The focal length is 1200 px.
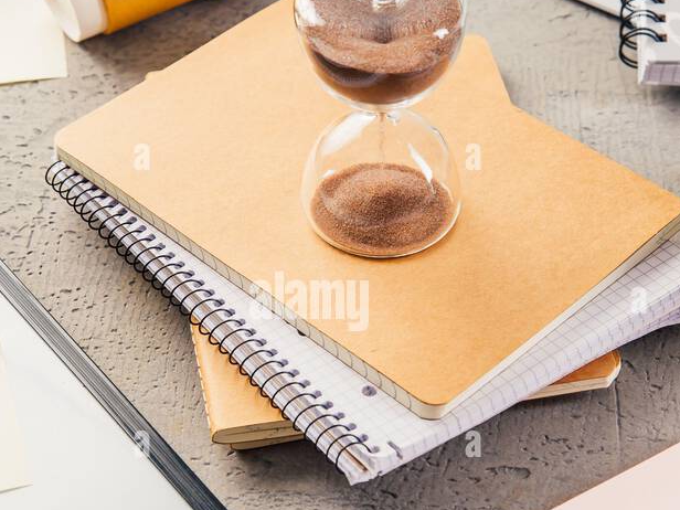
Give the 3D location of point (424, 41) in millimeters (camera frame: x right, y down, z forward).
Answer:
(45, -113, 652)

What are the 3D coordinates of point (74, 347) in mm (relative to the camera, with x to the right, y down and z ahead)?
(-156, 54, 699)

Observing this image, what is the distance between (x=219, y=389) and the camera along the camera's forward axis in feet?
2.20

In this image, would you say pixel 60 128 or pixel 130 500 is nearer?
pixel 130 500

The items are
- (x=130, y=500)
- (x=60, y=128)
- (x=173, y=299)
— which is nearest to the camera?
(x=130, y=500)

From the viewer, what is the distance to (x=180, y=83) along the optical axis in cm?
84

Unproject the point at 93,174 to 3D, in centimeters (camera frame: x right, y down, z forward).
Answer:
(-16, -5, 78)

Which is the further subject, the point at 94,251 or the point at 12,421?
the point at 94,251

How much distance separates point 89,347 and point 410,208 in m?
0.21

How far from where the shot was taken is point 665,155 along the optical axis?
2.75 ft

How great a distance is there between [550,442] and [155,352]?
24 cm

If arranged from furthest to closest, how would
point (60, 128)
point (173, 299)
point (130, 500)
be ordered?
1. point (60, 128)
2. point (173, 299)
3. point (130, 500)

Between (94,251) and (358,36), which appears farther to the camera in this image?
(94,251)

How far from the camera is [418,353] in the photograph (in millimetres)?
653

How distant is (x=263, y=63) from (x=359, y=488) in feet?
1.10

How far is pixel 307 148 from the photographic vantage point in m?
0.79

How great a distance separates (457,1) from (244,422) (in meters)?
0.26

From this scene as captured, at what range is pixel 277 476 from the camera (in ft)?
2.15

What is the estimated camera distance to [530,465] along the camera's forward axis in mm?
660

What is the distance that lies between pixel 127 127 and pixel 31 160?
0.09 meters

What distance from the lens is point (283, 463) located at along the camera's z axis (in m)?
0.66

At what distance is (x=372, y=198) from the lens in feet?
2.41

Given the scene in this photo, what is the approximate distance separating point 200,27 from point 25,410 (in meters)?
0.40
